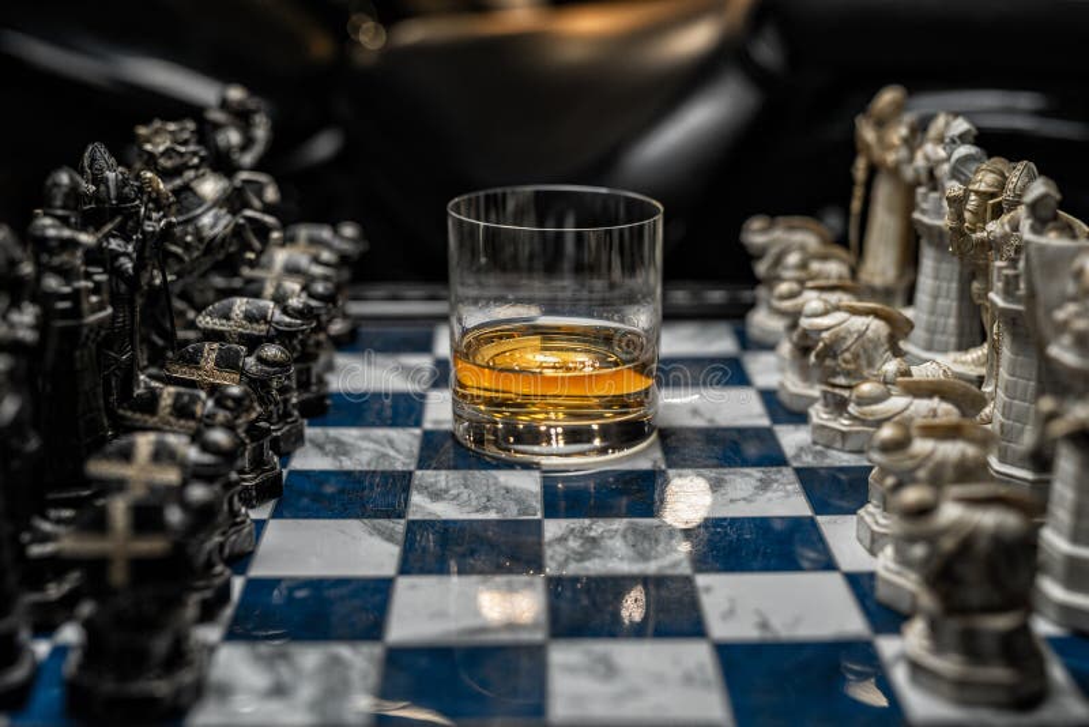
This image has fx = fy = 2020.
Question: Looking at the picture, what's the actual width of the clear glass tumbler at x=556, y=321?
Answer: About 7.4 centimeters across.

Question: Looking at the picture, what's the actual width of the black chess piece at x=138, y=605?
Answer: About 4.1 centimeters across.

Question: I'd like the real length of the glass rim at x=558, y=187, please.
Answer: 7.8 centimeters.

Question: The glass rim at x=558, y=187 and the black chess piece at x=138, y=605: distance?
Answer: It's about 26.5 centimeters.

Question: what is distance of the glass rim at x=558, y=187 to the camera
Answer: It's about 75.7 centimeters away.

